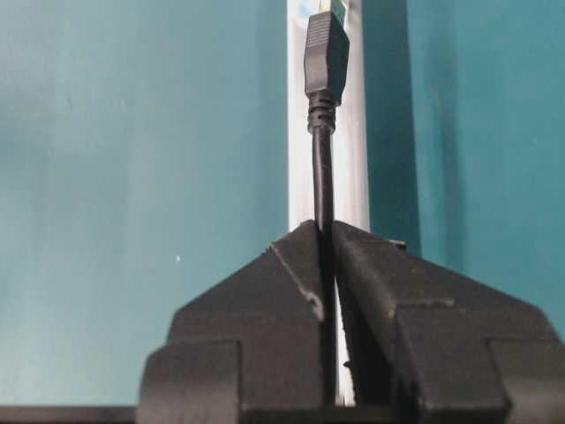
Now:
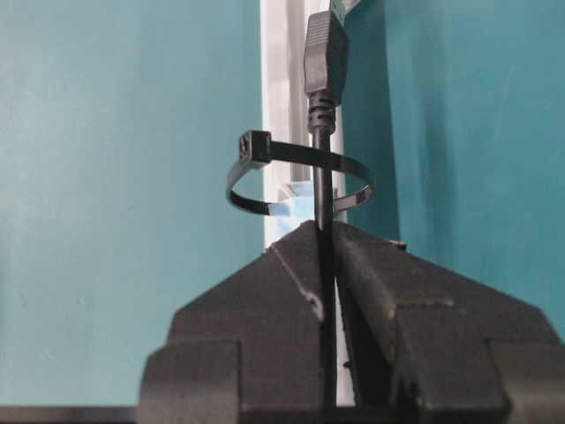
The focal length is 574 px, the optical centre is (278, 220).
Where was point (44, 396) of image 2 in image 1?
[89, 182]
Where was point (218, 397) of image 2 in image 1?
on the gripper
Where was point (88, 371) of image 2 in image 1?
[128, 161]
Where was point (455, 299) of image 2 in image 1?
on the gripper
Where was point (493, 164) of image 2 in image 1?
out of view
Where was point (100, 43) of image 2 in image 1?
out of view
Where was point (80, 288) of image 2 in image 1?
[121, 93]
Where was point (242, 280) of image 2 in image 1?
on the gripper
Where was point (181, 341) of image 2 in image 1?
on the gripper
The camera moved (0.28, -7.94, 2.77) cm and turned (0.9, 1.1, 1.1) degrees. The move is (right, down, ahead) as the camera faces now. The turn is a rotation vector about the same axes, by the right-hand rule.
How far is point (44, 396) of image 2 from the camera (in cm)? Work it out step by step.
Same point in image 1: (89, 182)
Lens distortion: small
Without the rotation = (89, 182) rotated by (-0.9, -1.1, -1.1) degrees = (76, 195)
Disparity in y = 195 − 396 = -201 px
Pixels from centre = 195 − 220 = -25 px
Depth = (focal length × move down − pixels from centre × move ahead) / disparity = (574 × (-7.94) − (-25) × 2.77) / (-201) = (-4557.56 − (-69.25)) / (-201) = -4488.31 / (-201) = 22.3 cm
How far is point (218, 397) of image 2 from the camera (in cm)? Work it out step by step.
Same point in image 1: it moves with the camera, so can't triangulate
Estimated depth ≈ 6.5 cm
